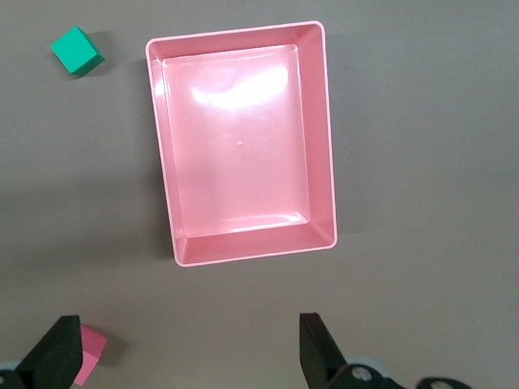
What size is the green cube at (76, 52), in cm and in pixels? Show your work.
True size ≈ 5.2 cm
Edge pixels: (63, 63), (91, 41)
Size in pixels = √((91 - 63)² + (63 - 41)²) = 36 px
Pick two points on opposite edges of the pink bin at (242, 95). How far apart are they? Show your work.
True size ≈ 32.5 cm
Edge pixels: (233, 31), (258, 256)
Size in pixels = √((258 - 233)² + (256 - 31)²) = 226 px
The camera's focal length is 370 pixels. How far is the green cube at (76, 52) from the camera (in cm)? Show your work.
Depth = focal length · true size / size in pixels = 370 · 5.2 / 36 = 53.4 cm
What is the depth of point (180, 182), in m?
0.623
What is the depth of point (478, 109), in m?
0.619
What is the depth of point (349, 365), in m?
0.113
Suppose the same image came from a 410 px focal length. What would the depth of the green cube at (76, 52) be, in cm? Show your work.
Depth = focal length · true size / size in pixels = 410 · 5.2 / 36 = 59.2 cm
